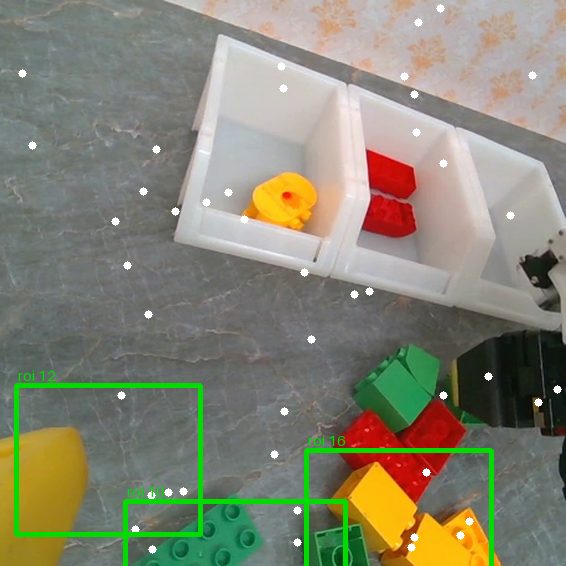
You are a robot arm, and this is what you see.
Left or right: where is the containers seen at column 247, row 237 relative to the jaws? The containers seen at column 247, row 237? left.
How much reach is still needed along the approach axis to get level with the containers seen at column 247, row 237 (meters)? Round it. That'd be 0.26 m.
